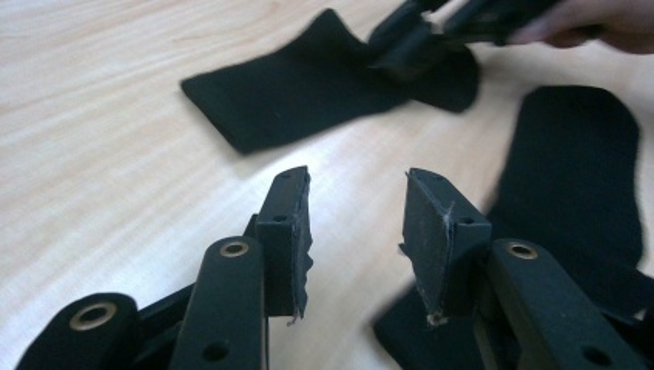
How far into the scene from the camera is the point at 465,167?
206 mm

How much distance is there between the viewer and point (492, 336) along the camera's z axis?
0.223 ft

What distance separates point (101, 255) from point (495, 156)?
0.224 m

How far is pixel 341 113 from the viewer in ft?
0.710

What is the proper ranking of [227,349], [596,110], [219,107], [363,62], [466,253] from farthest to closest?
[596,110]
[363,62]
[219,107]
[466,253]
[227,349]

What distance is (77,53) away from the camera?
0.696 ft

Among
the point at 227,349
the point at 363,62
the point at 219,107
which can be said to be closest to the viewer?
the point at 227,349

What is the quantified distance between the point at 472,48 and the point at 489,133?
0.106 meters

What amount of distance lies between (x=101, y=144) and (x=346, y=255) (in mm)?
140

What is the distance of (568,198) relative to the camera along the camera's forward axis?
0.662ft

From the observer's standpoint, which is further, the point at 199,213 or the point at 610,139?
the point at 610,139

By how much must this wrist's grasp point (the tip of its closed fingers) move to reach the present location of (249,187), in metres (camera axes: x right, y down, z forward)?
(-0.050, -0.006, 0.060)

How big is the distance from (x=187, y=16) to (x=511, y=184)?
25.9 centimetres

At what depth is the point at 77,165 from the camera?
16.6 centimetres

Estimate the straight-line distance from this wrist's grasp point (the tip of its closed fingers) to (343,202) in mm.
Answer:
64

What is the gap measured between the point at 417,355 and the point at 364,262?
0.044 meters

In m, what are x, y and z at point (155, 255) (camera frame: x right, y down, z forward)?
(-0.076, 0.031, 0.146)

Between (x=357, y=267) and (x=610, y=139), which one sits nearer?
(x=357, y=267)

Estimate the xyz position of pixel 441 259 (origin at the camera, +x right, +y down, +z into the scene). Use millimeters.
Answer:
(27, 17, 79)

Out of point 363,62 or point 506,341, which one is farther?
point 363,62

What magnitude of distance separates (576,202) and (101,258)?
0.254m

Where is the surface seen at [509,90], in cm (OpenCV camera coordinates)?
(14.4, -7.5, 26.2)

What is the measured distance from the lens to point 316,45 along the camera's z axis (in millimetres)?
228

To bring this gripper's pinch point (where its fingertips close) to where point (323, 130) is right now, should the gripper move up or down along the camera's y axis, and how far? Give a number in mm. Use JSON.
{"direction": "up", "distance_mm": 41}

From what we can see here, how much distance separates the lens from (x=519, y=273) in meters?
0.063

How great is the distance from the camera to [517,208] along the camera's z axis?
191 millimetres

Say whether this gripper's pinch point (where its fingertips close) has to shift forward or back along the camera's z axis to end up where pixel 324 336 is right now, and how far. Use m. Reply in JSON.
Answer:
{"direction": "forward", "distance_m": 0.024}
